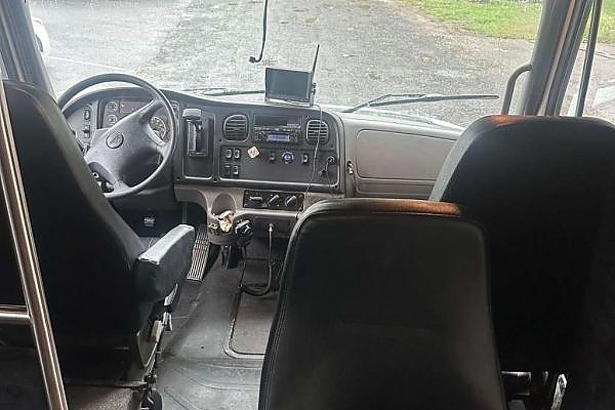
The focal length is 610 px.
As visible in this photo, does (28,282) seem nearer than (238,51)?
Yes

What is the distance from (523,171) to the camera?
1338 millimetres

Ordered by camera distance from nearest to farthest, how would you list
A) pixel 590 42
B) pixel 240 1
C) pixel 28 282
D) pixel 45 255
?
pixel 28 282 < pixel 45 255 < pixel 590 42 < pixel 240 1

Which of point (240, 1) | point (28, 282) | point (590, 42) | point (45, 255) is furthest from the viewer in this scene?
point (240, 1)

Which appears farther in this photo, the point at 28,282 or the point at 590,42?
the point at 590,42

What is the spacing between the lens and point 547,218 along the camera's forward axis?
1.43 meters

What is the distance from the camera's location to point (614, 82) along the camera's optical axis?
1.90m

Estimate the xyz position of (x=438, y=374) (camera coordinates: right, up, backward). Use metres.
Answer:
(0.24, -0.31, -1.11)

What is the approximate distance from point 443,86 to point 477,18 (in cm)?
28

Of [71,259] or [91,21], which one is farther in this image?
[91,21]

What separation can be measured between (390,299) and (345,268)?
0.33 feet

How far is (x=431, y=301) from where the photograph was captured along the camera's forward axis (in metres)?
1.06

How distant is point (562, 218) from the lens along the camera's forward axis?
1.43 meters

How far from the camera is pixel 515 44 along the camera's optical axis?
7.18 ft

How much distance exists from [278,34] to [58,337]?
51.9 inches

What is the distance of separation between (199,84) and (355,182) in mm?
742

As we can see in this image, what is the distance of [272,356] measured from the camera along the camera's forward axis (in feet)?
3.53

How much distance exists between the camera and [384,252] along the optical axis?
1023 millimetres

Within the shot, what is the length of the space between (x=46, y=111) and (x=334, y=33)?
1287 mm

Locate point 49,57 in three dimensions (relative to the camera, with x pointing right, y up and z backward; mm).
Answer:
(-962, 549, -2281)

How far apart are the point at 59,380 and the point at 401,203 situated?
719 millimetres

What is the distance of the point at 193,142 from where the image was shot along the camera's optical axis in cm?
239

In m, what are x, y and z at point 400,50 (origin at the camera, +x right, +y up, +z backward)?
(0.36, 0.59, -2.35)
